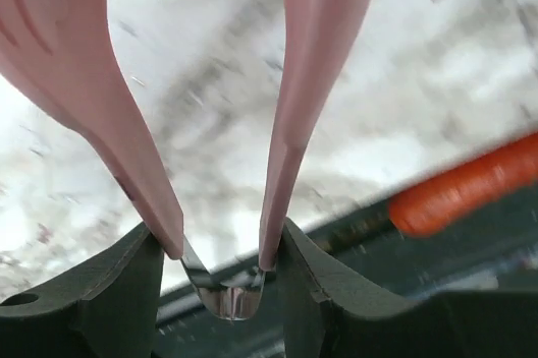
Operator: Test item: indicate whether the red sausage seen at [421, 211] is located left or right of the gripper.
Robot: right
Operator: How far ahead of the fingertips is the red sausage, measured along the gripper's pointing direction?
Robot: ~3.0 centimeters
